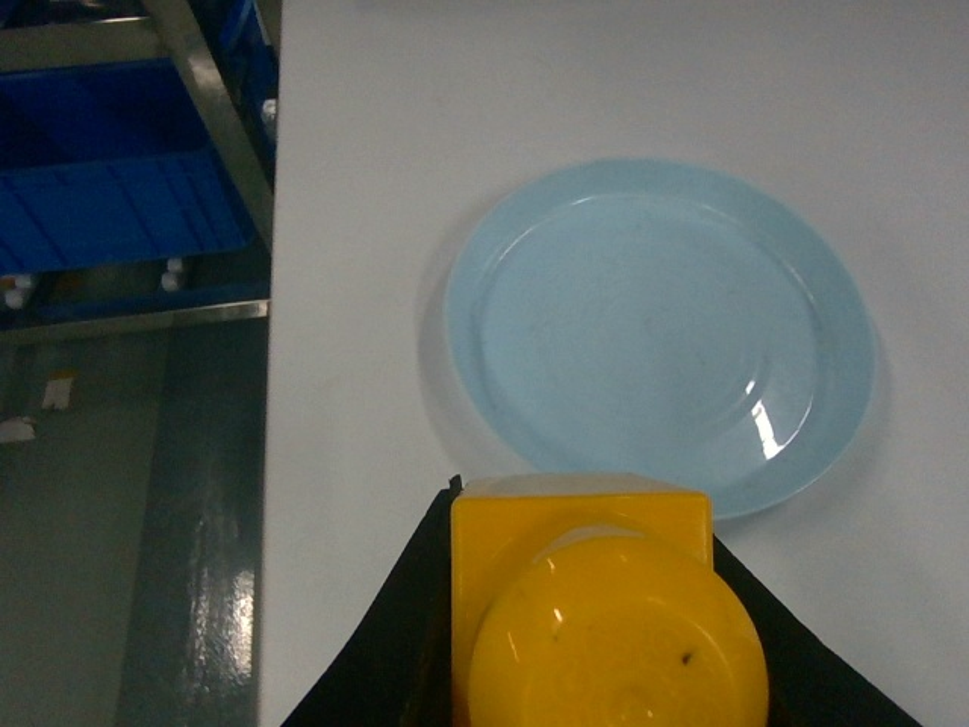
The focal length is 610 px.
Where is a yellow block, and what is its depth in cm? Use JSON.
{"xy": [600, 606], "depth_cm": 6.0}
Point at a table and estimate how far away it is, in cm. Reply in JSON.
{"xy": [362, 226], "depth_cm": 31.1}
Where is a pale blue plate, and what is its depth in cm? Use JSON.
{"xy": [666, 326], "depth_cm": 27.9}
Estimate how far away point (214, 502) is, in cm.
98.7
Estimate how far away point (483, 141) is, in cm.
34.3
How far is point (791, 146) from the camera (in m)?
0.342
